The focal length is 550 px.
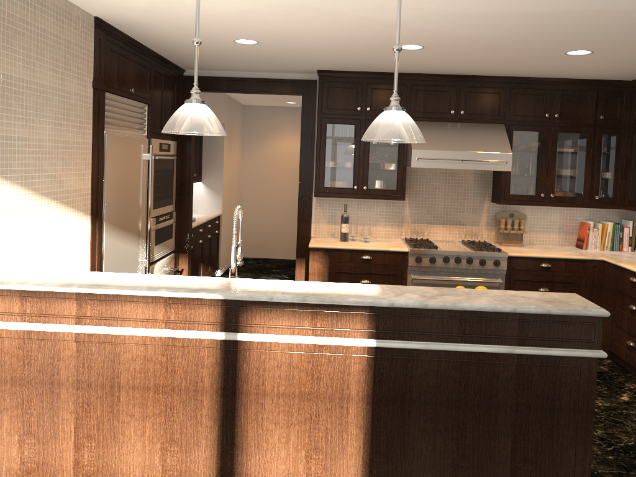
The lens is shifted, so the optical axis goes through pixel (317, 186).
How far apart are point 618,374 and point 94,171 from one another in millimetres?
4467

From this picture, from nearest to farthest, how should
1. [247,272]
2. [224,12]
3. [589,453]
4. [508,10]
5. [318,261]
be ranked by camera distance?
1. [589,453]
2. [508,10]
3. [224,12]
4. [318,261]
5. [247,272]

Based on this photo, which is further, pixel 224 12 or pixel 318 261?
pixel 318 261

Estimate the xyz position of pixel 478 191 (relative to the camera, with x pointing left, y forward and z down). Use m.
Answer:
(-1.67, 5.71, 0.05)

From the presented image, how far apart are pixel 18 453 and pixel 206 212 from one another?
533cm

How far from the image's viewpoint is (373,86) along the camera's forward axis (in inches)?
212

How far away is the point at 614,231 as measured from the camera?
18.1 feet

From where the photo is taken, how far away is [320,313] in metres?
2.47

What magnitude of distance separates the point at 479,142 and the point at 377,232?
54.9 inches

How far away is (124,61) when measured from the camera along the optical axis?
417 cm

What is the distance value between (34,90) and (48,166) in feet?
1.43

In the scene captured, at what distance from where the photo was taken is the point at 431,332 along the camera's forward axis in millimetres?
2462

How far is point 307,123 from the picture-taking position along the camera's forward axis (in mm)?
5720

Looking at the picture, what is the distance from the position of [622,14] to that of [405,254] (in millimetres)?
2765

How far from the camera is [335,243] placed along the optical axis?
209 inches

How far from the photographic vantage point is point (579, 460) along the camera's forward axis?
2.46 meters

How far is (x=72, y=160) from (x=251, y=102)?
560cm

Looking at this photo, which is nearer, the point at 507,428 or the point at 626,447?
the point at 507,428

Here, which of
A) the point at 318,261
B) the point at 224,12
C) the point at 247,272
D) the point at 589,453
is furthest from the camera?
the point at 247,272

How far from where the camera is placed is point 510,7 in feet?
10.0

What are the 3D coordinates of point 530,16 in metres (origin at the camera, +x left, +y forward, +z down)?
(-1.24, 3.21, -1.00)

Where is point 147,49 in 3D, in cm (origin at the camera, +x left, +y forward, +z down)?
(143, 460, -115)

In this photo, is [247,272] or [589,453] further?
[247,272]
